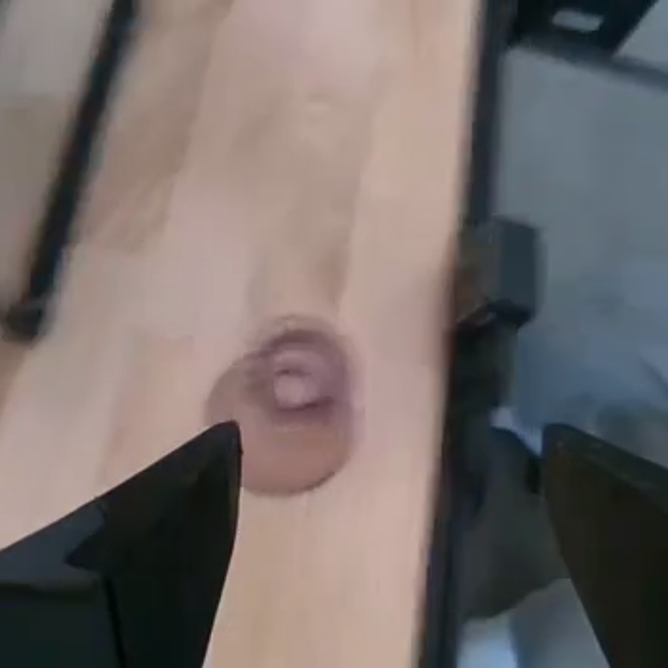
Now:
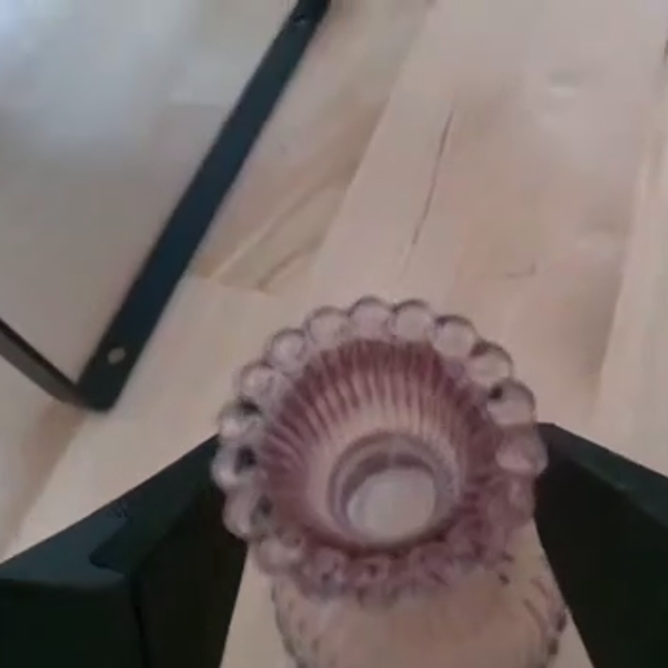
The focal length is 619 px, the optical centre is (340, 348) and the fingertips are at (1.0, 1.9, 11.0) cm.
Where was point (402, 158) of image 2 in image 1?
[213, 156]
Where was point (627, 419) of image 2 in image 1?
[353, 328]
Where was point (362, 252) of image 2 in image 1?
[198, 225]
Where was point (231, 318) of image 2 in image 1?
[118, 277]
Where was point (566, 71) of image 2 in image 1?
[316, 91]
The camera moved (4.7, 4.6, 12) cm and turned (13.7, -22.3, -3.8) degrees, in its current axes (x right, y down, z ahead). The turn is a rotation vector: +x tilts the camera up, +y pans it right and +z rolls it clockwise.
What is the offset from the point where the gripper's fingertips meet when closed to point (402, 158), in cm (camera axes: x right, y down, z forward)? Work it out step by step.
In image 1: (213, 156)
Lens distortion: small
With the camera's turn undone = (213, 156) rotated by (-13.7, 22.3, 3.8) degrees = (466, 312)
Parallax in y = 312 - 158 = 154 px
Pixels from centre = 312 - 348 = -36 px
Depth = (focal length * move down - pixels from centre * move ahead) / parallax = (619 * 4.6 - (-36) * 12) / 154 = (2847.4 - (-432)) / 154 = 3279.4 / 154 = 21.3 cm
Right of the camera = (x - centre x) * depth / focal length = (402 - 340) * 21.3 / 619 = 2.1 cm
Down from the camera = (y - centre y) * depth / focal length = (158 - 348) * 21.3 / 619 = -6.5 cm
Offset = (right, down, depth) - fingertips = (2.1, -6.5, 21.3) - (1.0, 1.9, 11.0) = (1.1, -8.4, 10.3) cm
Between the fingers? no
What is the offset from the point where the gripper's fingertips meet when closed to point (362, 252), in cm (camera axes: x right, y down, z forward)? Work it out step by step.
In image 1: (198, 225)
Lens distortion: small
With the camera's turn undone = (198, 225) rotated by (-13.7, 22.3, 3.8) degrees = (447, 376)
Parallax in y = 376 - 252 = 124 px
Pixels from centre = 376 - 348 = 28 px
Depth = (focal length * move down - pixels from centre * move ahead) / parallax = (619 * 4.6 - 28 * 12) / 124 = (2847.4 - 336) / 124 = 2511.4 / 124 = 20.3 cm
Right of the camera = (x - centre x) * depth / focal length = (362 - 340) * 20.3 / 619 = 0.7 cm
Down from the camera = (y - centre y) * depth / focal length = (252 - 348) * 20.3 / 619 = -3.1 cm
Offset = (right, down, depth) - fingertips = (0.7, -3.1, 20.3) - (1.0, 1.9, 11.0) = (-0.3, -5.0, 9.3) cm
Between the fingers? no
